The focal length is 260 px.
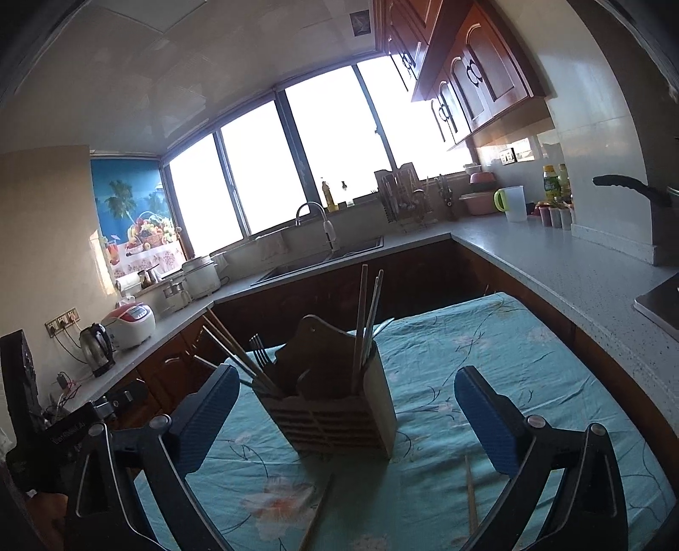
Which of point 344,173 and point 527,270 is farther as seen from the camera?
point 344,173

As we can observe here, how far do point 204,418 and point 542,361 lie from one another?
0.44m

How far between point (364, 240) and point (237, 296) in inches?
34.40

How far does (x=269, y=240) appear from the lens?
74.18 inches

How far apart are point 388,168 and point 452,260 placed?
97.5 centimetres

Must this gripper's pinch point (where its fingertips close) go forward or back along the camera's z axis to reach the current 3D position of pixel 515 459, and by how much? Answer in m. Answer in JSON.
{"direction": "back", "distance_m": 0.077}

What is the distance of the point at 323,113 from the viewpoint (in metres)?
1.71

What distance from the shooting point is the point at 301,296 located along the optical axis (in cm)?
140.1

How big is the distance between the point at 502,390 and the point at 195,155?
269.7cm

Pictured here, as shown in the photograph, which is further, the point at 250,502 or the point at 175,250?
the point at 175,250

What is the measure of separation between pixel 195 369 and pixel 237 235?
1.29 metres

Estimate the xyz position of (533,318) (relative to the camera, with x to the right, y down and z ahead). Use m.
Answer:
(0.375, 0.055, 0.422)

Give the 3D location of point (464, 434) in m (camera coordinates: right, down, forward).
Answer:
(0.149, 0.179, 0.267)

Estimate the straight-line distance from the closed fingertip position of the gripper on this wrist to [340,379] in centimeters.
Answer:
16.9

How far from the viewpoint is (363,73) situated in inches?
60.92

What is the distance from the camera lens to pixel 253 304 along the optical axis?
57.37 inches

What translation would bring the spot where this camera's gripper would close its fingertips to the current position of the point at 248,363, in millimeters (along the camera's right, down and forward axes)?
(-115, 49, 155)

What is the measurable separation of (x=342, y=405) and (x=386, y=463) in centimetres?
10.9

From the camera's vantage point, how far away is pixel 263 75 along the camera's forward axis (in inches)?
56.00

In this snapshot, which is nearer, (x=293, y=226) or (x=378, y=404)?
(x=378, y=404)

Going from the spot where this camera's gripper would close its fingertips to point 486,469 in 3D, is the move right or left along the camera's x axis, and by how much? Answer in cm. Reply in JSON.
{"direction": "right", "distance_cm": 15.4}

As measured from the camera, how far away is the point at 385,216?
66.54 inches

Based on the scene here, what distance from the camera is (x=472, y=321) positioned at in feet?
1.64

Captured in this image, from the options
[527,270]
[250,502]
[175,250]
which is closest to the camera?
[250,502]

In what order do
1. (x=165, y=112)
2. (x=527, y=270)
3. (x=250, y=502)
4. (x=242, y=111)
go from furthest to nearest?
(x=242, y=111), (x=165, y=112), (x=527, y=270), (x=250, y=502)

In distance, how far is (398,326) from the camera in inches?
22.87

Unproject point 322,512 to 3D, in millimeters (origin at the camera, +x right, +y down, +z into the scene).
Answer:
(-26, 254, 218)
